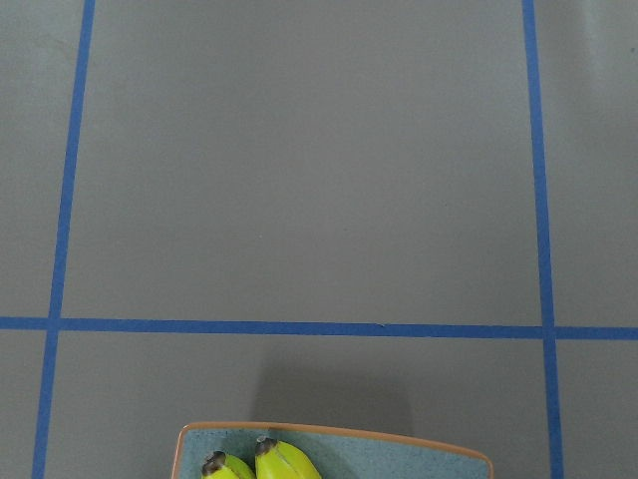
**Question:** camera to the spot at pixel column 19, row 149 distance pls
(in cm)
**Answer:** 40.7 cm

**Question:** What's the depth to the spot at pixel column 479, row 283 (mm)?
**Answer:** 382 mm

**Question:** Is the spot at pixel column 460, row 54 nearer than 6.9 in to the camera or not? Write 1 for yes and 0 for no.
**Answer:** 0

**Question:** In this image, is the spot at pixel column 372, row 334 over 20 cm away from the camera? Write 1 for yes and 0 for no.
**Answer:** 1

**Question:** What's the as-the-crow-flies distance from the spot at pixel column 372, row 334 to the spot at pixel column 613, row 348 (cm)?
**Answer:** 19.5 cm

